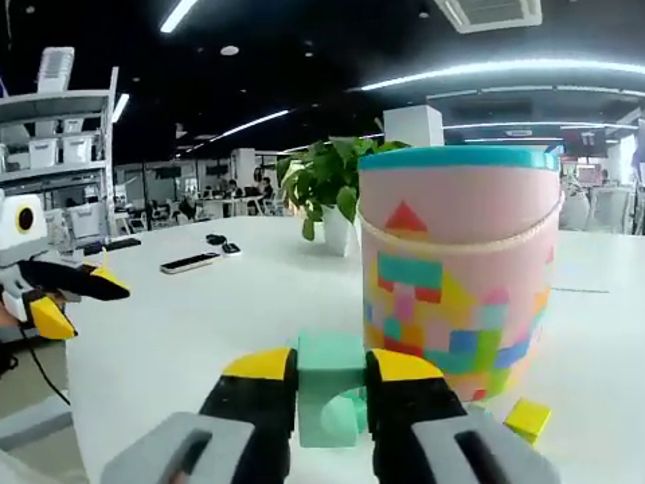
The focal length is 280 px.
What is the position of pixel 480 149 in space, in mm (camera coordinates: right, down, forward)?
(99, -56, 151)

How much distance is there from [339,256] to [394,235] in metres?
0.506

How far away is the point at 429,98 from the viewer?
455.3 cm

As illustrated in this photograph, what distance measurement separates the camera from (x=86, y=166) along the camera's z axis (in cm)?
142.1

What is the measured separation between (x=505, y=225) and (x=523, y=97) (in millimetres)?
5899

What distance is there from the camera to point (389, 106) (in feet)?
16.098

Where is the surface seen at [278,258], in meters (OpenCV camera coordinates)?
(-0.111, 0.044, 0.720)

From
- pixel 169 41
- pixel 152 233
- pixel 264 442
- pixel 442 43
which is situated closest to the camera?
pixel 264 442

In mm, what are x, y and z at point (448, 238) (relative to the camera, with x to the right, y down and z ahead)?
(82, -1, 171)

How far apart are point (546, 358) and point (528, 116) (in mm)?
6595

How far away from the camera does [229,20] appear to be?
2.084 metres

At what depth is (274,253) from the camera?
2.538 ft

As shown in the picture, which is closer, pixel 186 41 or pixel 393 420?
pixel 393 420

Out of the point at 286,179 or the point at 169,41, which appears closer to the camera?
the point at 286,179

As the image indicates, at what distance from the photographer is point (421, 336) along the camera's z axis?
0.198m

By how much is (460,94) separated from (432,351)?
17.879ft

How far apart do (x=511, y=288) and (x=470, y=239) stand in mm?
50

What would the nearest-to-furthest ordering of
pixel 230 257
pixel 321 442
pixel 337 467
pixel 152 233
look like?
pixel 321 442, pixel 337 467, pixel 230 257, pixel 152 233

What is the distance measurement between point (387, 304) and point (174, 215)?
6.483 metres

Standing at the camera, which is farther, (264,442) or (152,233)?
(152,233)

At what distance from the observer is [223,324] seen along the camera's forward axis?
1.202 feet

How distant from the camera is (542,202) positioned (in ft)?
0.504

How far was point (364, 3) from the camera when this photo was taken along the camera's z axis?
192.5cm
